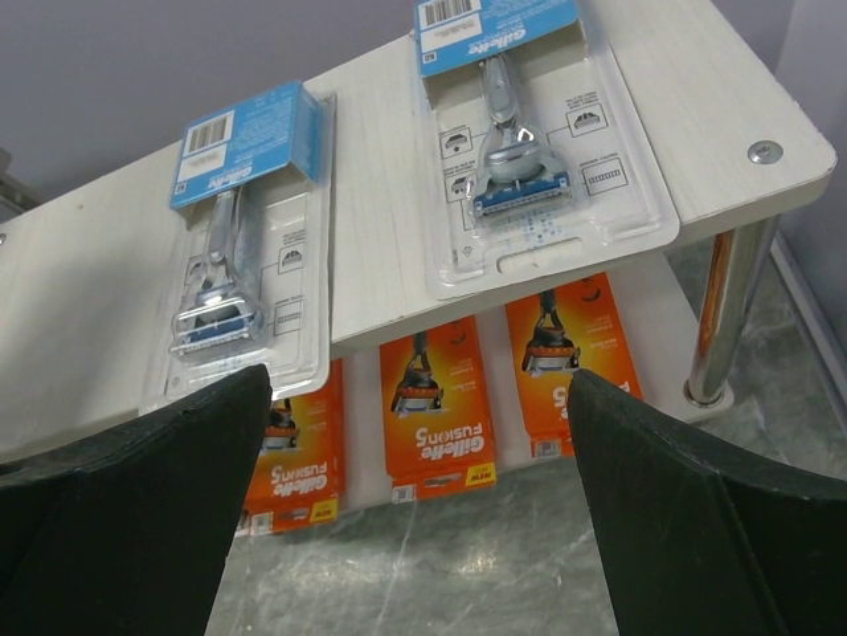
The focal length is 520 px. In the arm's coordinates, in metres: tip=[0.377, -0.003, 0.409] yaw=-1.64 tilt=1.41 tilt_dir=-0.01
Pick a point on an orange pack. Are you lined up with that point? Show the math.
Orange pack: pixel (565, 327)
Spot straight below the gripper: (469, 432)
Error right in the image ~ 0.015 m
Error up in the image ~ 0.171 m
Image right, in the arm's axes = (cos(yaw), sin(yaw)) = (cos(-1.64), sin(-1.64)) = (-0.069, -0.998)
Image up, in the arm's axes = (-sin(yaw), cos(yaw)) = (0.998, -0.069)
Move = error right * image right + error up * image up = 0.015 * (-0.069, -0.998) + 0.171 * (0.998, -0.069) = (0.170, -0.027) m
Goal = tip + move = (0.377, -0.003) + (0.170, -0.027) = (0.547, -0.030) m
Distance to move = sqrt(0.170**2 + (-0.027)**2) = 0.172 m
Lined up (within 0.02 m)? 0.172 >= 0.02, so no
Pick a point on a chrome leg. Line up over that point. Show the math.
Chrome leg: pixel (739, 252)
Spot straight below the gripper: (469, 432)
Error right in the image ~ 0.118 m
Error up in the image ~ 0.089 m
Image right, in the arm's axes = (cos(yaw), sin(yaw)) = (cos(-1.64), sin(-1.64)) = (-0.069, -0.998)
Image up, in the arm's axes = (-sin(yaw), cos(yaw)) = (0.998, -0.069)
Move = error right * image right + error up * image up = 0.118 * (-0.069, -0.998) + 0.089 * (0.998, -0.069) = (0.081, -0.124) m
Goal = tip + move = (0.377, -0.003) + (0.081, -0.124) = (0.458, -0.127) m
Distance to move = sqrt(0.081**2 + (-0.124)**2) = 0.148 m
Lined up before moving (within 0.02 m)? 0.148 >= 0.02, so no
